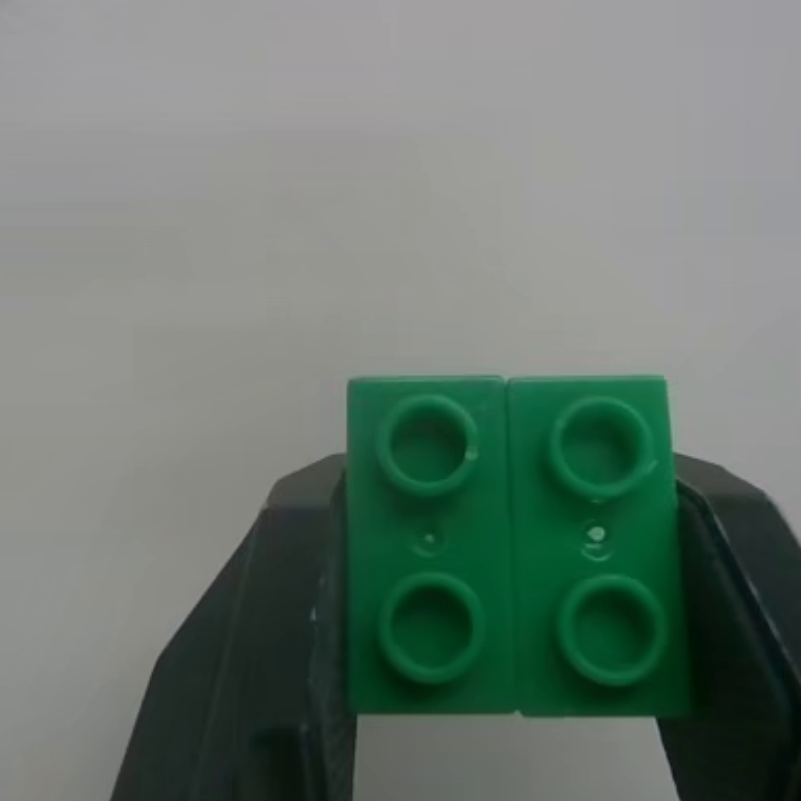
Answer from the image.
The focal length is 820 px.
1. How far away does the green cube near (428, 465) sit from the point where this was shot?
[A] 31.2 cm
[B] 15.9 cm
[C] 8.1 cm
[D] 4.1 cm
C
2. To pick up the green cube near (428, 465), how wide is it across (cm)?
1.6 cm.
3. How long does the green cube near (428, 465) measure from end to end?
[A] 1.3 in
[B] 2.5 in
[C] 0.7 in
A
